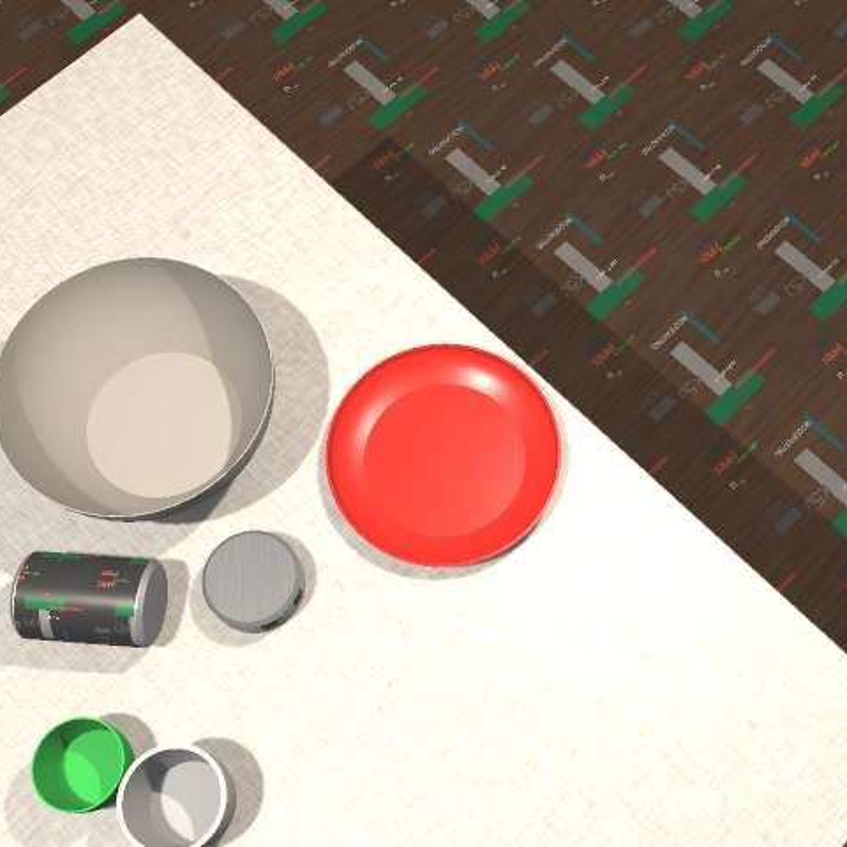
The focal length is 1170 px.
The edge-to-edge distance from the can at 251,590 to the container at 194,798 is 10.3 cm.
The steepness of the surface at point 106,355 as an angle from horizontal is 52 deg.
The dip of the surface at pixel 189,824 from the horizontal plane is 0 deg.
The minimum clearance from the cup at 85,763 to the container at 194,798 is 0.5 cm.
